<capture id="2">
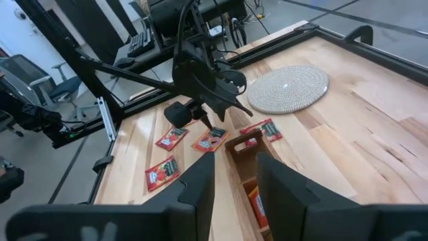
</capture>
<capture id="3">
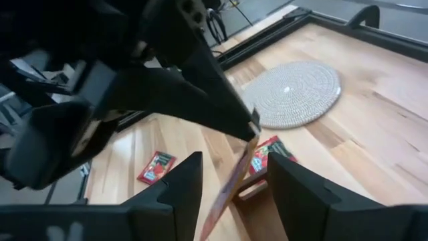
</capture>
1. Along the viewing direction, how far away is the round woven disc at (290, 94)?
Approx. 43.4 cm
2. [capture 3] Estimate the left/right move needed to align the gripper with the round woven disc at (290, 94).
14.0 cm to the right
